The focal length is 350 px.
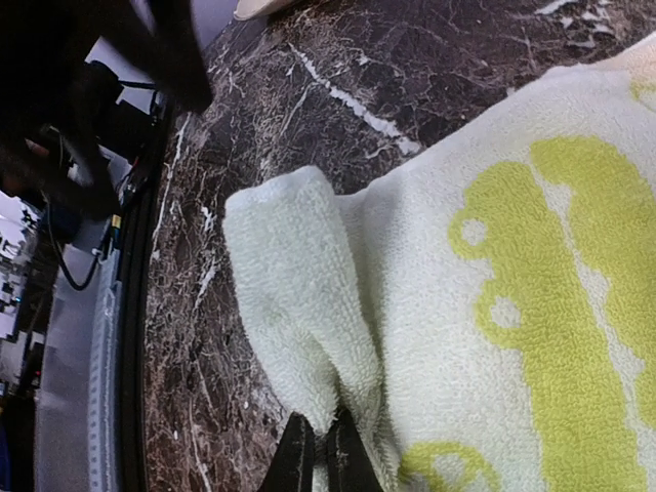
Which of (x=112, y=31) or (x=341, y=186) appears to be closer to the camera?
(x=112, y=31)

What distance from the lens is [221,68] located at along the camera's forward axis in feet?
1.128

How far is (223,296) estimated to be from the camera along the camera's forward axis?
6.90 inches

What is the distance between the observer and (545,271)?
0.071 metres

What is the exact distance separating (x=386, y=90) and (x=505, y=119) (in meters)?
0.076

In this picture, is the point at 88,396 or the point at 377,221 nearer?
the point at 377,221

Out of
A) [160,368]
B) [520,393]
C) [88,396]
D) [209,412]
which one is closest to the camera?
[520,393]

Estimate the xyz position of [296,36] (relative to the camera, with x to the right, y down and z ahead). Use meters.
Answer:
(-0.017, -0.170, 0.249)

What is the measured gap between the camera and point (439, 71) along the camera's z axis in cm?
13.6

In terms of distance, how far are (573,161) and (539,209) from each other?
0.057ft

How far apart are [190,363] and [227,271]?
5.5cm

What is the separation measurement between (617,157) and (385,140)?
0.092m

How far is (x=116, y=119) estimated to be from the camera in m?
0.342

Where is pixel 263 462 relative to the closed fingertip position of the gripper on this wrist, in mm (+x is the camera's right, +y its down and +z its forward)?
(-22, 33, 27)

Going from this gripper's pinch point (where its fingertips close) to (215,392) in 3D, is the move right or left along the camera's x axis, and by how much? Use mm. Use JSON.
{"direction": "left", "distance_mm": 49}

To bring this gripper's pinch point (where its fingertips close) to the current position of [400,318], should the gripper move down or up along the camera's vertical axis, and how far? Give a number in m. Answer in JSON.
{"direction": "up", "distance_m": 0.033}

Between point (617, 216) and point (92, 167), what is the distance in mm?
166

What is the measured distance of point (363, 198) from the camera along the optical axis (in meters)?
0.113

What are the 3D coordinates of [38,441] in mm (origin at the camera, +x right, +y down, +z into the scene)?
(-475, 329, 401)

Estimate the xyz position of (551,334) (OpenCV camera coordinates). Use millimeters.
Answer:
(51, 19, 64)

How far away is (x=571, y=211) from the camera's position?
0.236 ft

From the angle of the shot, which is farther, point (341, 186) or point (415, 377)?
point (341, 186)

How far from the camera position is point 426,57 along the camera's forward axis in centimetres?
14.4

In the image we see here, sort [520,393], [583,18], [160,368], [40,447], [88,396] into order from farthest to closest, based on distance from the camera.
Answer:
1. [40,447]
2. [88,396]
3. [160,368]
4. [583,18]
5. [520,393]

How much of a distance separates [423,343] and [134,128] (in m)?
0.406

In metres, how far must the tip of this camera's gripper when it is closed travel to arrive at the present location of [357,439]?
0.022

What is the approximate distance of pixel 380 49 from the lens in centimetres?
16.9
